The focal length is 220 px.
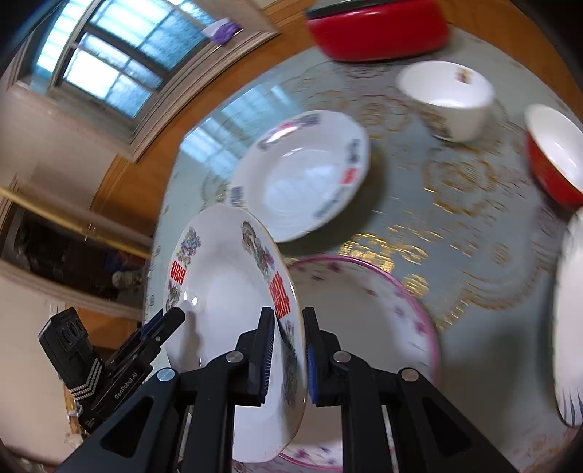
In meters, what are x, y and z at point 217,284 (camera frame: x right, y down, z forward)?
(-0.059, 0.026, 0.181)

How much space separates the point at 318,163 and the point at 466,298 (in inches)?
8.89

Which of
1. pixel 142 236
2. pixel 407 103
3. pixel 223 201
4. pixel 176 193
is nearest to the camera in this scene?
pixel 407 103

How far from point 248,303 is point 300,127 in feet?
0.809

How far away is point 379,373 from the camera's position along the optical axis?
70 millimetres

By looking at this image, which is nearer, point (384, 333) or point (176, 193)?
point (384, 333)

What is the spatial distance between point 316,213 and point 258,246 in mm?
110

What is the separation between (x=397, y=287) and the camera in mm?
177

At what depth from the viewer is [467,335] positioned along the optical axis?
13.1 centimetres

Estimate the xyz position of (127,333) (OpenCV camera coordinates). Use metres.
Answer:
(-1.735, 0.866, 1.861)

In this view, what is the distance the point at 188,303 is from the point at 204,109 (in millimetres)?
1404

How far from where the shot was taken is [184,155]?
599mm

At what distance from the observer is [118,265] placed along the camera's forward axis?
8.452 ft

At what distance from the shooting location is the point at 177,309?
19.2 centimetres

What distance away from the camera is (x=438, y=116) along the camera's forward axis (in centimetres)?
14.9

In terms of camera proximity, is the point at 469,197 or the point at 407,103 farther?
the point at 407,103

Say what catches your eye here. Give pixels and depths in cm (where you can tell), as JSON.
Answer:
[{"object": "dark lid", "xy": [355, 5]}, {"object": "pink-rimmed plate", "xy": [383, 320], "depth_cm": 17.8}, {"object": "white bowl", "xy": [448, 99], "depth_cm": 17.2}]

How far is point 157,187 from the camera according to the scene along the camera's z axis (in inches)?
66.86
